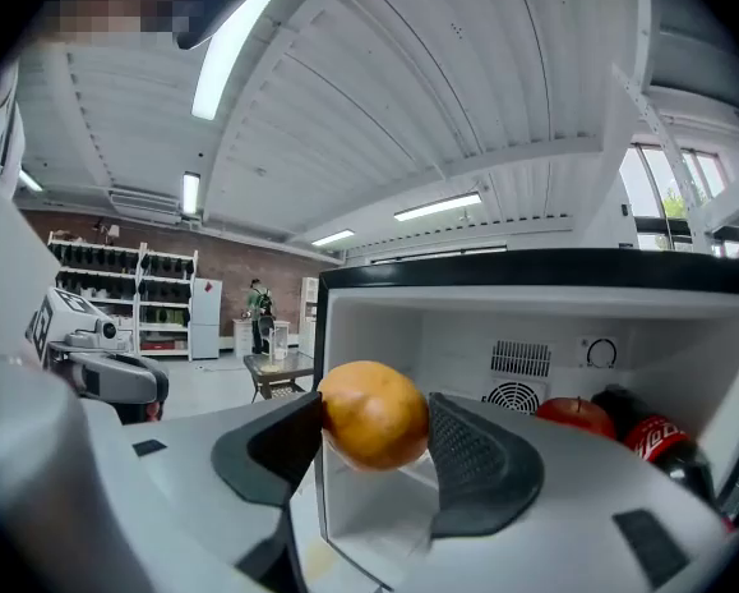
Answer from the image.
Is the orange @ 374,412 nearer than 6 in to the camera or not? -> yes
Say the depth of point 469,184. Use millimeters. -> 2192 mm
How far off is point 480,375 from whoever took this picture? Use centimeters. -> 27.0 cm
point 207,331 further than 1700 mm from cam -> yes
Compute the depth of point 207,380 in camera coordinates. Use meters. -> 2.255 m
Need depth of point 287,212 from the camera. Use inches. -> 130.0 in
